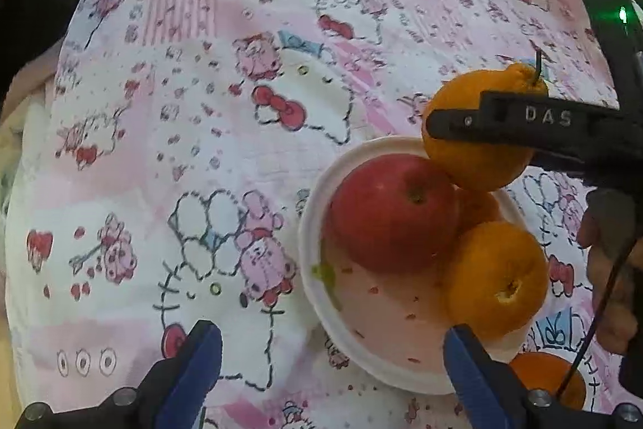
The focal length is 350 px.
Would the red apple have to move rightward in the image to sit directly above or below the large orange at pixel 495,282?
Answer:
yes
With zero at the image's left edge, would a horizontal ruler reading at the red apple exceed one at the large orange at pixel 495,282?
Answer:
no
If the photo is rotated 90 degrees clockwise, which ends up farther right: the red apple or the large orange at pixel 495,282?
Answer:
the red apple
